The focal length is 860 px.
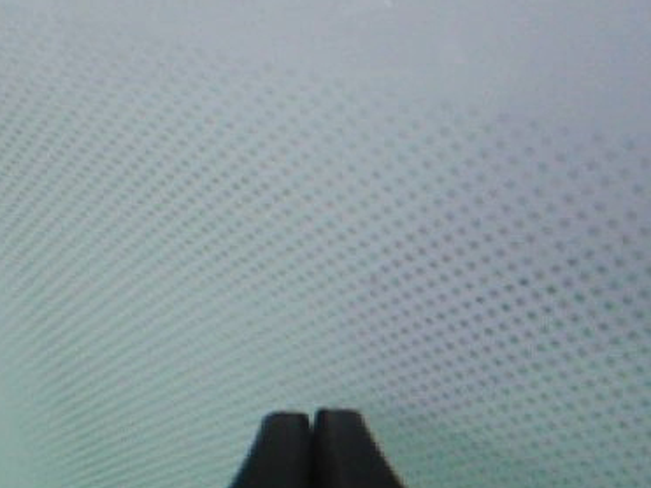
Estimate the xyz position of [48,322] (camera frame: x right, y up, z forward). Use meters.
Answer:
(-0.056, -0.016, 0.174)

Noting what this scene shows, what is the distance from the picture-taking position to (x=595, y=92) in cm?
9.3

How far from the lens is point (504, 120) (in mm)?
100

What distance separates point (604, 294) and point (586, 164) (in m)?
0.018

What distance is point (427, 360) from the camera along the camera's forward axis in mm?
127

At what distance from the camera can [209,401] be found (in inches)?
6.36

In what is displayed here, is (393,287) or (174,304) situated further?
(174,304)

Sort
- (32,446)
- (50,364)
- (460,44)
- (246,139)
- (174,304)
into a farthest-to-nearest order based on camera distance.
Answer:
(32,446) → (50,364) → (174,304) → (246,139) → (460,44)

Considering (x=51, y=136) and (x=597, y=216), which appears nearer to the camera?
(x=597, y=216)

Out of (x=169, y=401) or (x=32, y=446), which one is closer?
(x=169, y=401)

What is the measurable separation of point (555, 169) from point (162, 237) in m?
0.068

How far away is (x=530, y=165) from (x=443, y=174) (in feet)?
0.038

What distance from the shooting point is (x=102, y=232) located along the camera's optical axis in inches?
5.85

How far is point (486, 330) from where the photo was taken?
11.8 cm

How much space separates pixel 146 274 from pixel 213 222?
23mm

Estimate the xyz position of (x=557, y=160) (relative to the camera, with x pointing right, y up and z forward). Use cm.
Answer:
(2.6, 0.9, 9.9)

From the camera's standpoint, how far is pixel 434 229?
113 millimetres

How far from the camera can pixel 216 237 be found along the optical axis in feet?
0.443

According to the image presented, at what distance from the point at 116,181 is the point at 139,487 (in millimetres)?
88

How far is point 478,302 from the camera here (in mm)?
116

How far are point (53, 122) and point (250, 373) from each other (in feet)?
0.175

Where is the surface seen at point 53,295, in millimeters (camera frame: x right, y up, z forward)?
(-53, -10, 167)

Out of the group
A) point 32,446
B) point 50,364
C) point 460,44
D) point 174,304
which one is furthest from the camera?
point 32,446
